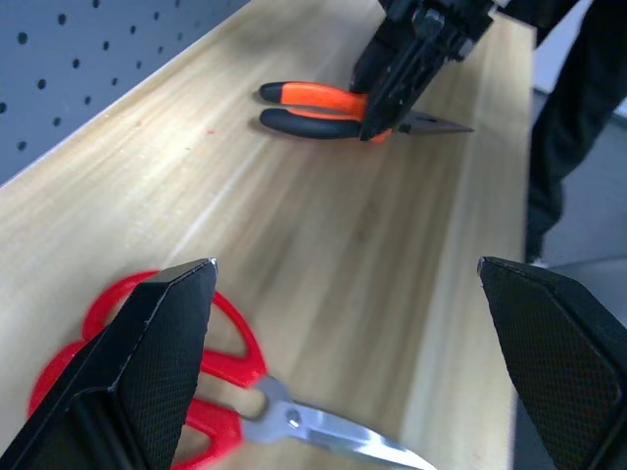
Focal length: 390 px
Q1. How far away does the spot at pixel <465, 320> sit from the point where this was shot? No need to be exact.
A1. About 8 inches.

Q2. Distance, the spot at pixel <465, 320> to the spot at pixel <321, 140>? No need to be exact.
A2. About 6 inches.

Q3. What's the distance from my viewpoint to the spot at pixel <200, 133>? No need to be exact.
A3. About 10 inches.

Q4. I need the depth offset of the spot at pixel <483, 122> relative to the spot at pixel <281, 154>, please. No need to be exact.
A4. About 3 inches.

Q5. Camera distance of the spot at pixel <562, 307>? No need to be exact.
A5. About 3 inches.

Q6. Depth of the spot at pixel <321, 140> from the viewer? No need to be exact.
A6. About 11 inches.

